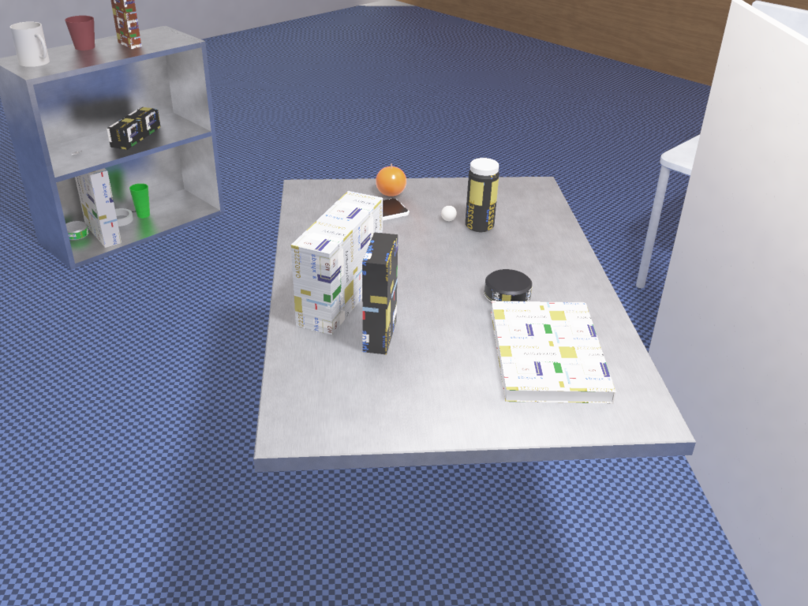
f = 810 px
> What's the camera depth reading for the ball at (448,213)? In feet, please.
5.6 feet
> Can you tell how far the can at (507,286) is from the camera? In feet, please.
4.7 feet
> Let me know the depth of the surface at (521,338). In feet, please.
4.4 feet
> Kindly provide the distance between the can at (507,286) and the surface at (8,451). In feet, please.
4.4 feet
